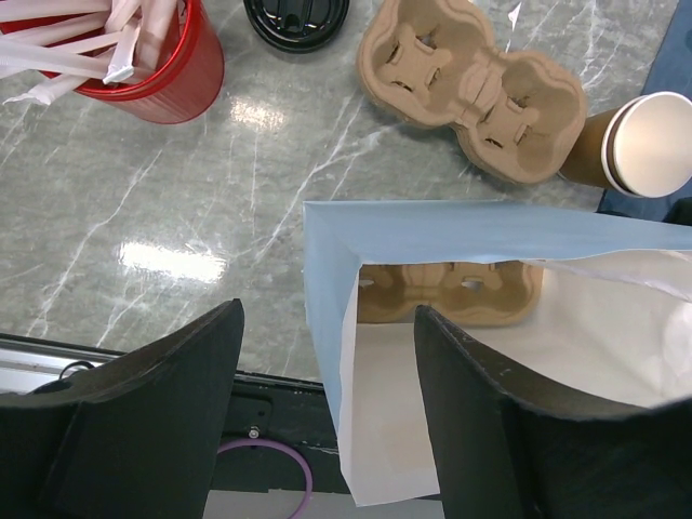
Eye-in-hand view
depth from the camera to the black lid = 15 in
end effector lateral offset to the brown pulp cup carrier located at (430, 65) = Right: 3 in
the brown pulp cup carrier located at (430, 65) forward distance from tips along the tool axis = 12 in
